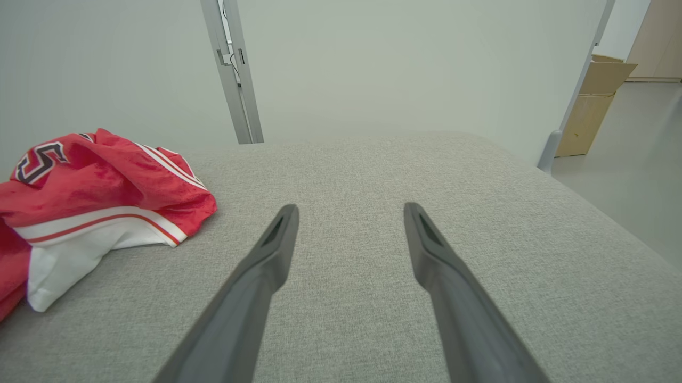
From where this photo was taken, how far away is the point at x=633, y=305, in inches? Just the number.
7.9
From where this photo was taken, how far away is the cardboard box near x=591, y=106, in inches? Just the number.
48.6
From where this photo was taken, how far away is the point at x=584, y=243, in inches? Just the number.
10.2
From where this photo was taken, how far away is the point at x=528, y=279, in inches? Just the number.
8.8
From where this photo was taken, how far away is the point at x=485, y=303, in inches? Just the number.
2.6
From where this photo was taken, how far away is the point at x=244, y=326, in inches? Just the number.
2.5
